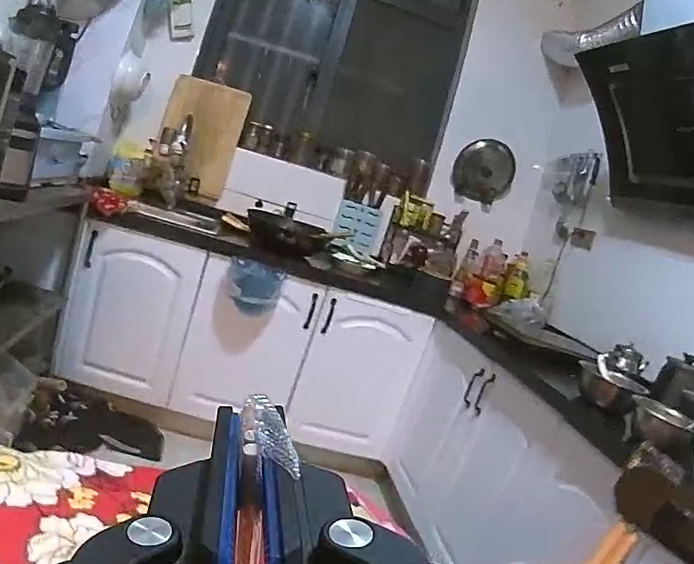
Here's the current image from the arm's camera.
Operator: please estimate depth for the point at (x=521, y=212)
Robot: 2.47m
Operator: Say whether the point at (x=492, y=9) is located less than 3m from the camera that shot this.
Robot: yes
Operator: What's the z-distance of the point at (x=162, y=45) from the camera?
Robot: 2.05m
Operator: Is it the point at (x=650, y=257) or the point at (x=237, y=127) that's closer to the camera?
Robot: the point at (x=650, y=257)
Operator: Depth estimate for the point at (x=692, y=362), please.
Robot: 1.31m
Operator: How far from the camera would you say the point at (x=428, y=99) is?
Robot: 2.42m
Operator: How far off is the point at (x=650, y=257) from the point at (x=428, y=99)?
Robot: 1.23m
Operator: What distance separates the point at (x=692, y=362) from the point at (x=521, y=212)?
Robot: 1.28m
